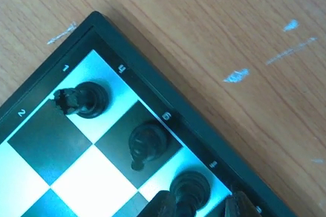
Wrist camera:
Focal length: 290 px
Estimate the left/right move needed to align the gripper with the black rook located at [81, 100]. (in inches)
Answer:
From here, 2.0 in to the left.
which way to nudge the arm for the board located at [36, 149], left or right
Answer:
Looks like left.
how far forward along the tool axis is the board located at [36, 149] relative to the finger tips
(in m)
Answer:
The board located at [36, 149]: 0.046 m.
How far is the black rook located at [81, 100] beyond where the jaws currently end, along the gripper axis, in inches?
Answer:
Around 1.4 in forward.
